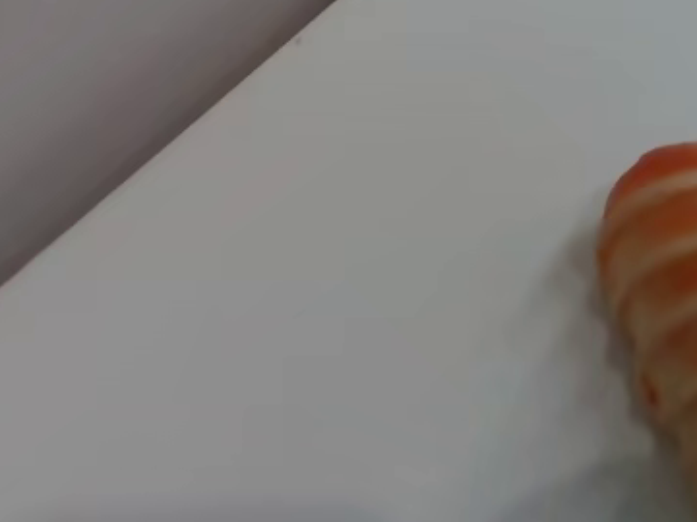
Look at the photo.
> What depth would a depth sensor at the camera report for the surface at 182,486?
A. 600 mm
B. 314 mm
B
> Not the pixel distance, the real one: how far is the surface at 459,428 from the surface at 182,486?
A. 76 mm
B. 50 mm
A
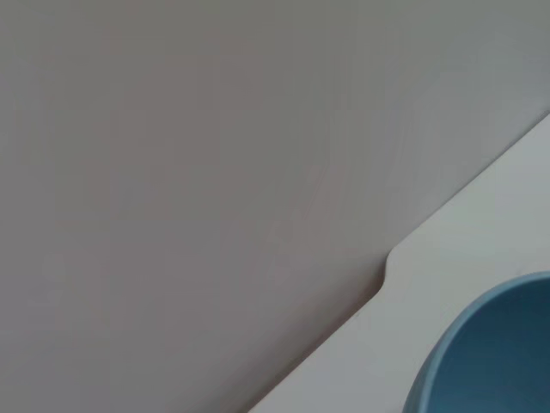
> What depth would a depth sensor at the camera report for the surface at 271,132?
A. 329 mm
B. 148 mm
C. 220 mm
A
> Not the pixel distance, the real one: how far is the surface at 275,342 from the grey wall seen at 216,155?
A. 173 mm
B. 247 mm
A
